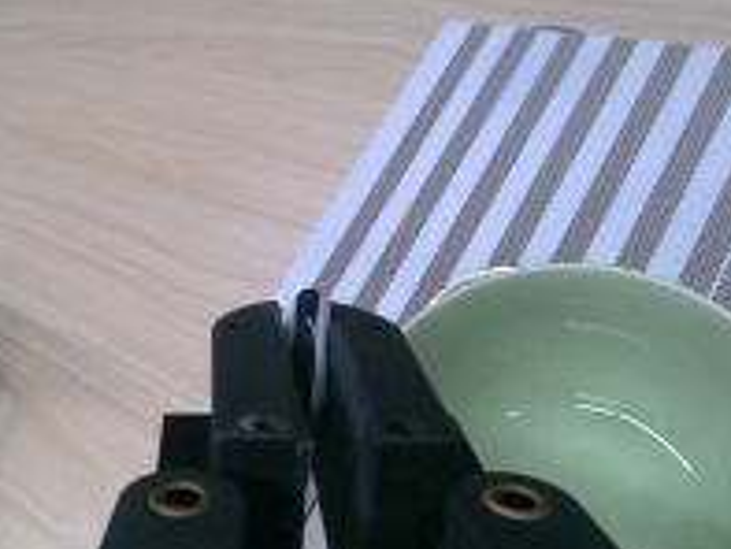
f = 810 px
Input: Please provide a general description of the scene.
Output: A black gripper with its jaws nearly closed appears in the foreground above a light surface with a wood-grain pattern. A pale green bowl, partly cut off by the edge of the photo, is beside the gripper. A striped mat in white and greyish brown lies on the surface behind them.
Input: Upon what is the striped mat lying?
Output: The striped mat is lying on a light surface with a wood-grain pattern.
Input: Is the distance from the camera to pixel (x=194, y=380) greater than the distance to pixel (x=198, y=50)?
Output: No
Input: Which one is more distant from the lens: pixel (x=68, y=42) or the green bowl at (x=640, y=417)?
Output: Comparing pixel (x=68, y=42) with the green bowl at (x=640, y=417), the object at greater depth is pixel (x=68, y=42).
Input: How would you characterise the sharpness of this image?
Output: Somewhat soft and blurry.
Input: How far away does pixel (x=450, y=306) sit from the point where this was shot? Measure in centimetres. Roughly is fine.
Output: The camera depth at pixel (x=450, y=306) is 26 centimetres.
